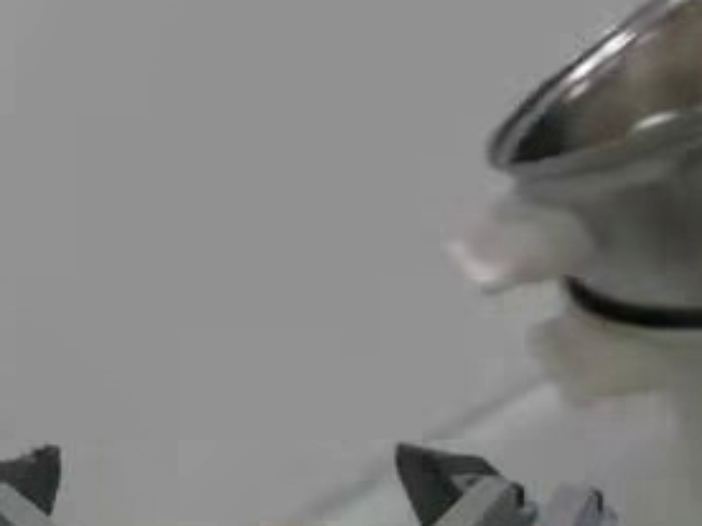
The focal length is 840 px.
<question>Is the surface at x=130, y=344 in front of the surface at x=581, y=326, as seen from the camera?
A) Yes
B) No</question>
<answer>B) No</answer>
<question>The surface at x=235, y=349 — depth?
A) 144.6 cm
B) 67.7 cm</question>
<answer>B) 67.7 cm</answer>
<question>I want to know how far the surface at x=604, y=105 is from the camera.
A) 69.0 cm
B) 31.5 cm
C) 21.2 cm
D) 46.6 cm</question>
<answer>D) 46.6 cm</answer>
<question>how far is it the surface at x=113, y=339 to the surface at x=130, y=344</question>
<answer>1.5 cm</answer>
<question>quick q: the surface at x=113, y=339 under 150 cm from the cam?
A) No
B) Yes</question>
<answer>B) Yes</answer>
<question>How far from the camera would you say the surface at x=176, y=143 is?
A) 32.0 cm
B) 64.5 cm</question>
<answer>B) 64.5 cm</answer>
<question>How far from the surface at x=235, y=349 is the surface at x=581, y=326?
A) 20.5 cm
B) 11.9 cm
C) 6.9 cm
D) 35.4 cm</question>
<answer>D) 35.4 cm</answer>
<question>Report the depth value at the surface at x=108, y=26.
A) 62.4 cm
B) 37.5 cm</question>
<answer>A) 62.4 cm</answer>
